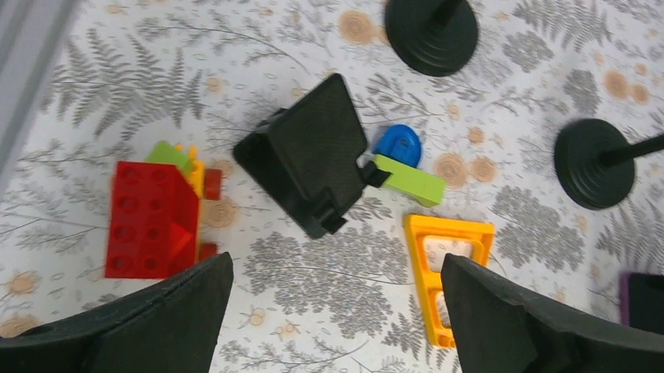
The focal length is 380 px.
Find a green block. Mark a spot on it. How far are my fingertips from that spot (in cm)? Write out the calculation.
Where the fingertips would meet: pixel (334, 264), depth ≈ 14.9 cm
Green block: pixel (165, 155), depth ≈ 27.6 cm
Ahead = object depth − fingertip depth = 27.6 − 14.9 = 12.7 cm
Right of the fingertips ≈ -12.5 cm
Down from the fingertips ≈ -6.3 cm
Straight-line distance = √(ahead² + right² + down²) = √(12.7² + (-12.5)² + (-6.3)²) = 18.9 cm
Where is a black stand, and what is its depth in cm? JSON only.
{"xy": [431, 26], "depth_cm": 40.8}
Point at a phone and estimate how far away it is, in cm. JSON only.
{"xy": [646, 308], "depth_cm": 43.8}
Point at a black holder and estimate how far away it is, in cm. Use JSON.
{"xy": [298, 154], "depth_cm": 25.3}
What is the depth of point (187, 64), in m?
0.348
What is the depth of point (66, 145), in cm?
31.1
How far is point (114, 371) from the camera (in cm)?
7.4
